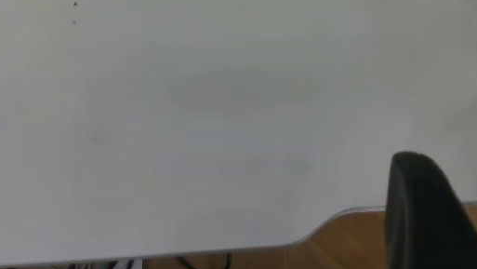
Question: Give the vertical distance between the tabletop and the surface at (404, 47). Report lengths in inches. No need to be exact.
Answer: 0

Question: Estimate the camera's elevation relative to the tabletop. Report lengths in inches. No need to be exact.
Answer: 18

